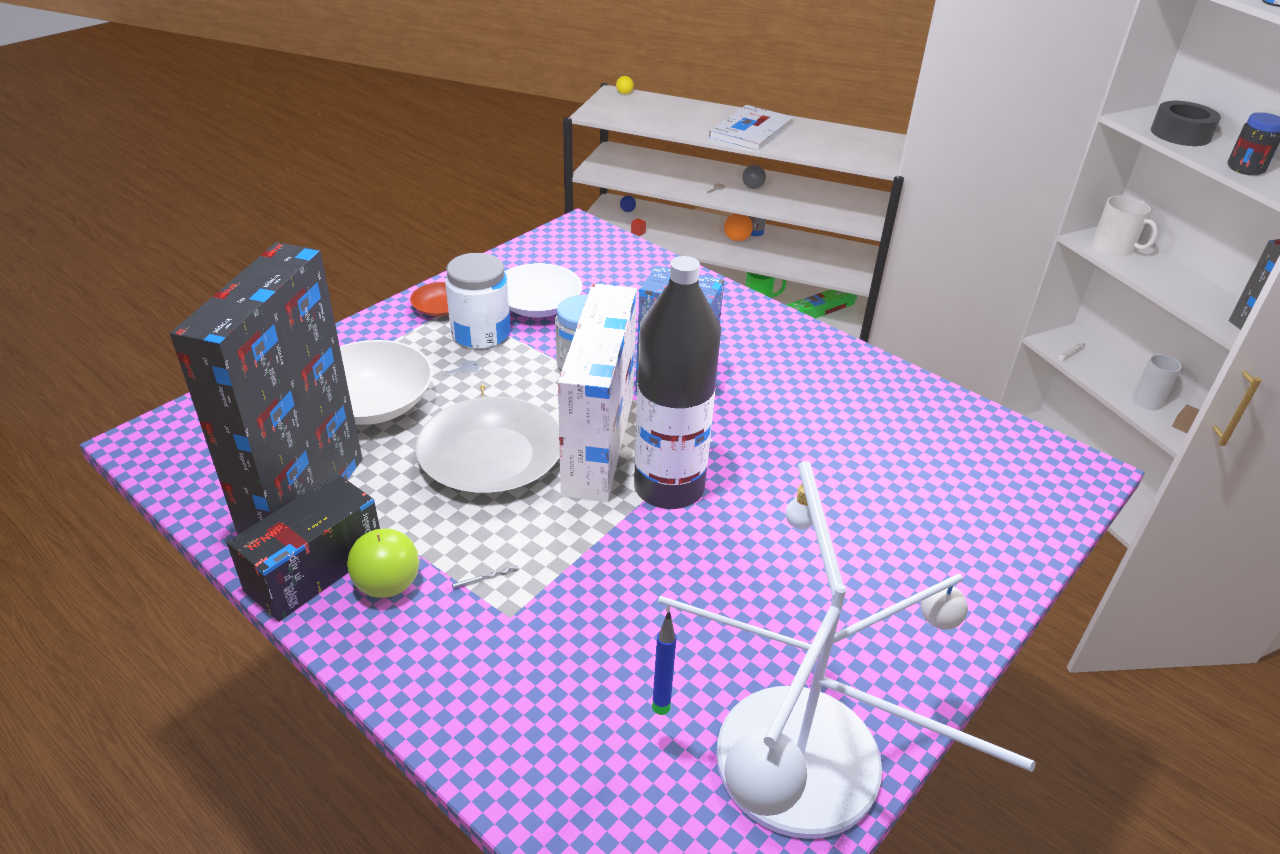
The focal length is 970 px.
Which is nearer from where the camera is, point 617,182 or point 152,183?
point 617,182

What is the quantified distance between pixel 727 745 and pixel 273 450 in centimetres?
54.8

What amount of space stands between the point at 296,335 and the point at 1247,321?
1.349 metres

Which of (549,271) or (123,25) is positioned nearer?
(549,271)

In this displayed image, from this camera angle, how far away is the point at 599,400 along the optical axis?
1070 millimetres

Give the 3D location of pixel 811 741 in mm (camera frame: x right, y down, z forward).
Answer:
(161, 296, 912)

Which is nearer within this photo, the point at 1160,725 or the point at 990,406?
the point at 990,406

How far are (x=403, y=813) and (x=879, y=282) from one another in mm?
1497

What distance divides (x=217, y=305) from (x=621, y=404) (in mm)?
472

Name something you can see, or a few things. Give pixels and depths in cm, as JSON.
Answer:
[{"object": "key", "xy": [465, 368], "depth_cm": 135.9}, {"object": "ball", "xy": [765, 773], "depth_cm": 64.4}]

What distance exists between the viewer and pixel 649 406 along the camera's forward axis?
107.8 cm

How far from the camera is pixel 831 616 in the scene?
751mm

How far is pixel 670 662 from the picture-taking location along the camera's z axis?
0.834 meters

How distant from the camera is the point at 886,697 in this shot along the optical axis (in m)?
0.969

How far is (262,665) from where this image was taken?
195.4 cm

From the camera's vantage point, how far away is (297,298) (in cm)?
99.8

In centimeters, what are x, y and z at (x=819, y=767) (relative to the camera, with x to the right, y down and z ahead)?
(16.5, 31.3, 89.2)

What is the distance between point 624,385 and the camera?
1202 millimetres
